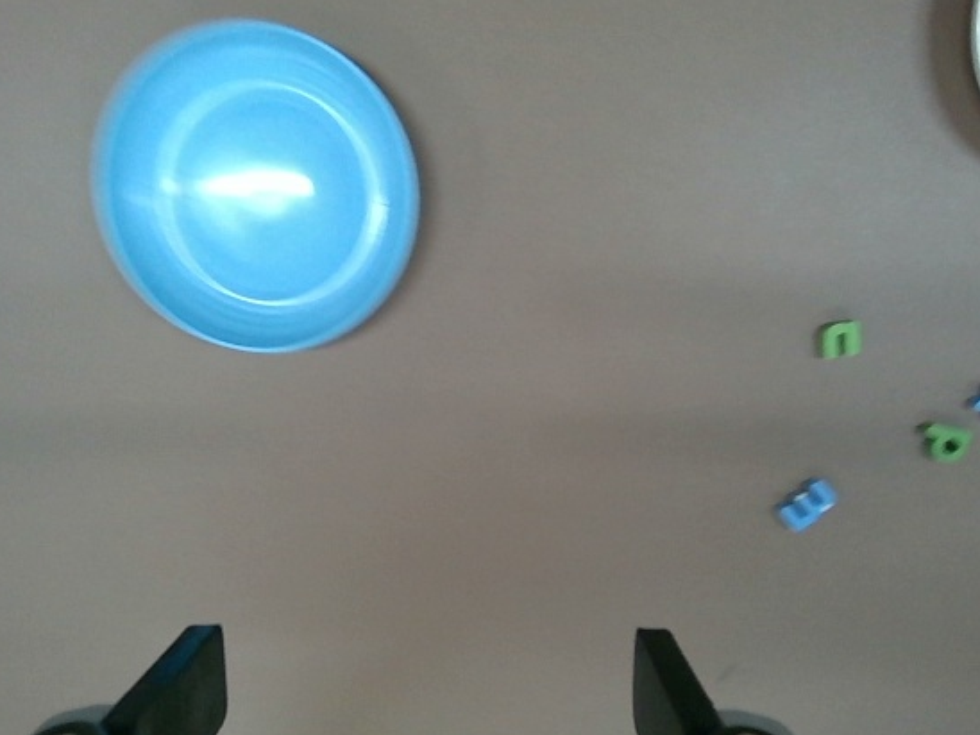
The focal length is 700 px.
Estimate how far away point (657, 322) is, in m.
0.48
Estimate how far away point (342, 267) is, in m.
0.46
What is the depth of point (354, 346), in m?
0.48
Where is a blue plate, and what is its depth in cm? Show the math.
Location: (258, 181)
Edge pixels: (255, 22), (255, 349)
Span in the image = 349 - 22 = 327 px
Actual span ≈ 19.8 cm
Distance = focal length · actual span / span in the image = 700 · 19.8 / 327 = 42.4 cm
